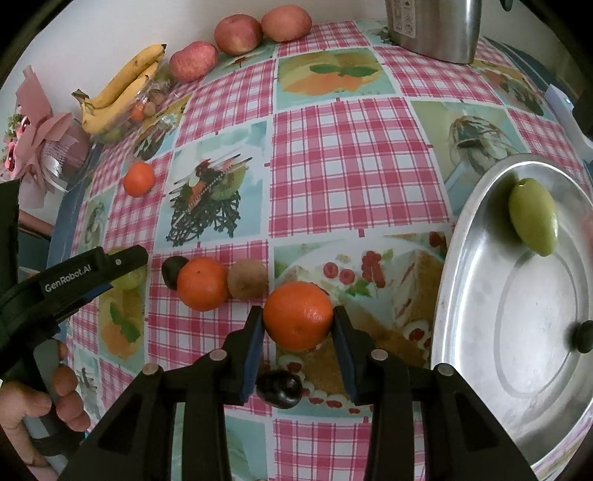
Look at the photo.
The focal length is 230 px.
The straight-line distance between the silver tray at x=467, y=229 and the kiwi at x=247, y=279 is 12.0 centimetres.
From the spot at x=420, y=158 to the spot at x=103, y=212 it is 37.7 centimetres.
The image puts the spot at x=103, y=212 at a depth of 23.5 centimetres.
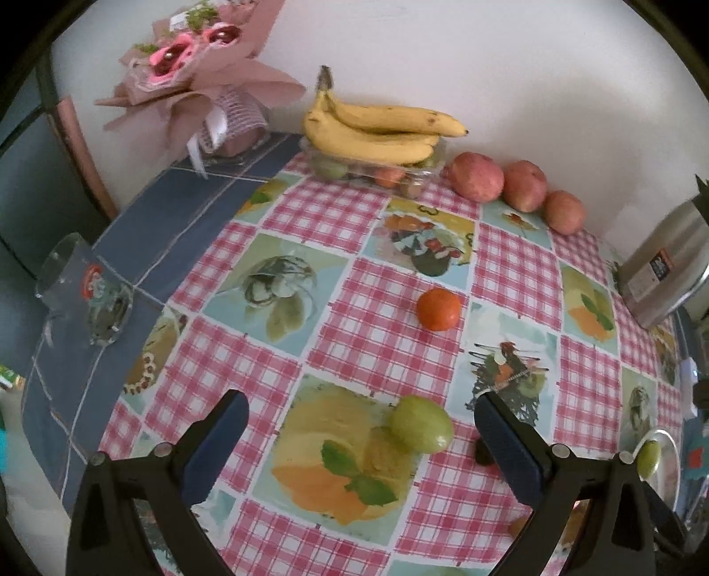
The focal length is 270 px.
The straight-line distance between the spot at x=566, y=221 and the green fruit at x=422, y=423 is 34.9 centimetres.
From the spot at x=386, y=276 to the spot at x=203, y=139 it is 29.3 centimetres.
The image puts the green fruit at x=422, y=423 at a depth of 16.6 centimetres.
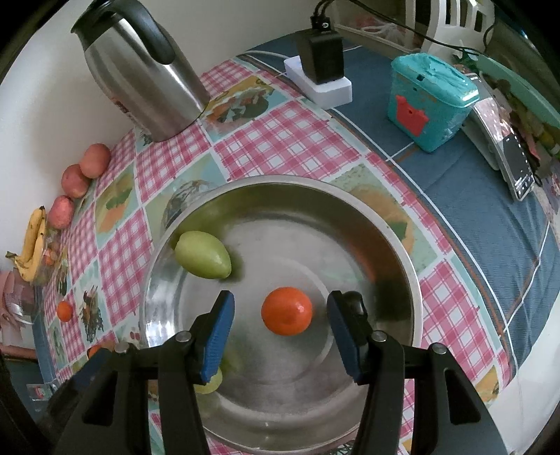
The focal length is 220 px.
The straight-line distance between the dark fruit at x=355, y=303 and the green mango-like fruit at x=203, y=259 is 11.7 centimetres.
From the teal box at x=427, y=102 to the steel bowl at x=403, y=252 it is 13.3 centimetres.
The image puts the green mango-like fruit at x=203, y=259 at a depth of 16.0 centimetres.
